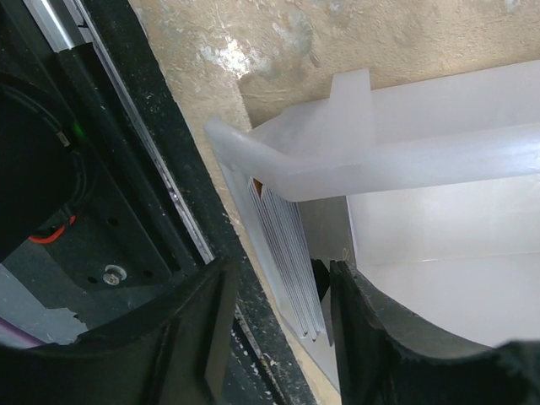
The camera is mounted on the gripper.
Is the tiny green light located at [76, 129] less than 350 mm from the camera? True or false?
true

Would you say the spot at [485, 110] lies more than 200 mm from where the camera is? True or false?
false

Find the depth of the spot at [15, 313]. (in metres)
0.286

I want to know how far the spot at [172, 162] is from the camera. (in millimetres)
198

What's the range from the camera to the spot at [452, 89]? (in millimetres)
126

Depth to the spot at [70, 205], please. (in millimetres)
184

